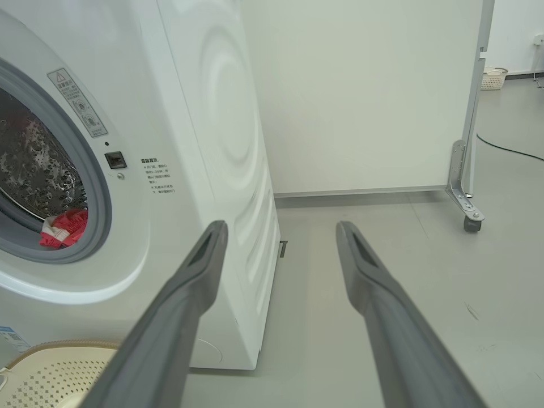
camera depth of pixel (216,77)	45 cm
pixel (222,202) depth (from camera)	42 cm
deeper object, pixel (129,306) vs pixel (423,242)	pixel (423,242)
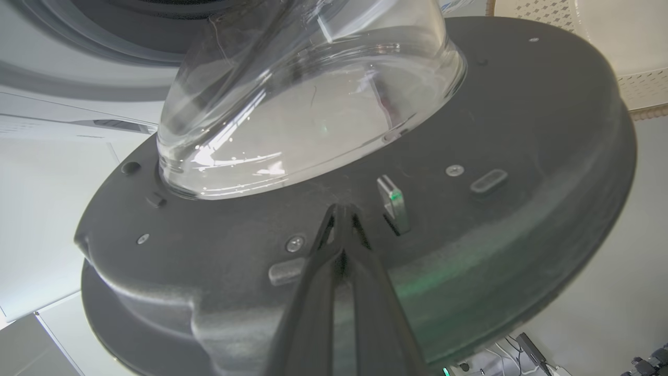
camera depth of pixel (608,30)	35 cm
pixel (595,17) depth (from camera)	35 cm
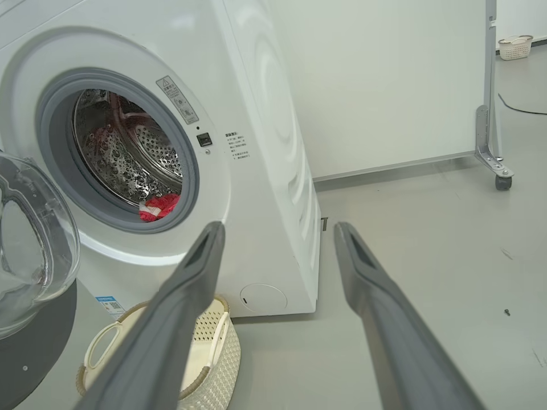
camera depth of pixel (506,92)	164 cm
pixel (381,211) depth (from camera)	99 cm
